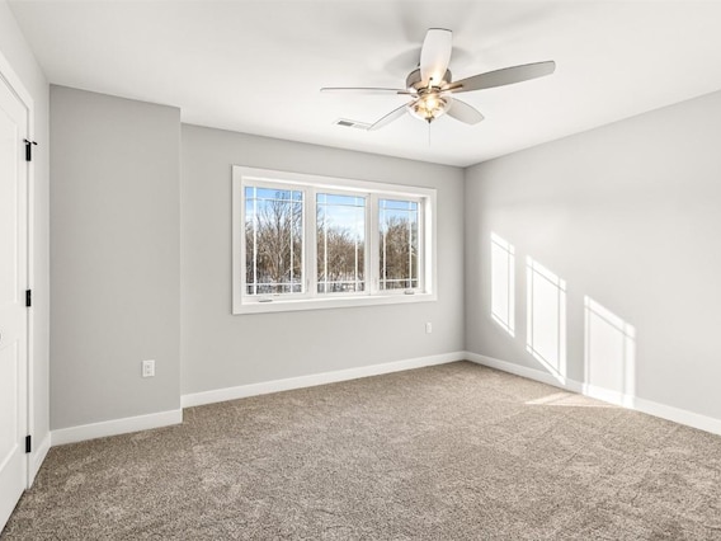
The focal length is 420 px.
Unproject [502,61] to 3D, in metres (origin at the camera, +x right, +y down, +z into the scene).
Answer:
(0.88, -1.29, 2.59)

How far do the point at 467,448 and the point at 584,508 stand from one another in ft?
2.67

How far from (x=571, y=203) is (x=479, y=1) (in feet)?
8.71

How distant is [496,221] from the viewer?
16.2ft

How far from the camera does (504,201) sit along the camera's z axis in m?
4.83

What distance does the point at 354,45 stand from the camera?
2412 millimetres

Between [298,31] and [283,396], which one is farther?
[283,396]

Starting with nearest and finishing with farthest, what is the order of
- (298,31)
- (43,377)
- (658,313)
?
(298,31) < (43,377) < (658,313)

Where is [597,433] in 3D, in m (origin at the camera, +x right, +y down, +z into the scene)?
(1.74, 1.20, 3.06)

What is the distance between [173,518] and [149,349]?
1.50 m

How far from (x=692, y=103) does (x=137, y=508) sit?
456 cm

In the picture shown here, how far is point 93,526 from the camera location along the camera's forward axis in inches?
78.5

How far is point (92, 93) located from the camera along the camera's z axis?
3.02 metres

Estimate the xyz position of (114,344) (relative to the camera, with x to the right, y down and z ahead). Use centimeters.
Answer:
(-182, 55, 309)

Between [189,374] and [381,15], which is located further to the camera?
[189,374]

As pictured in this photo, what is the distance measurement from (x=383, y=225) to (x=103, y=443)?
11.2ft

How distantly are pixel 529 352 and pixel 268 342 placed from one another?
2780 mm

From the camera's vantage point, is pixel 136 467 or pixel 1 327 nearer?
pixel 1 327

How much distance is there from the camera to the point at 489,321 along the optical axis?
16.6 feet

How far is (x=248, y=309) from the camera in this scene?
3.94 metres

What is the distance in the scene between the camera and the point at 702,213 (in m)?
3.15

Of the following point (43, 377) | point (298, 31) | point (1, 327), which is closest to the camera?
point (1, 327)

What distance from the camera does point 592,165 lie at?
389 cm
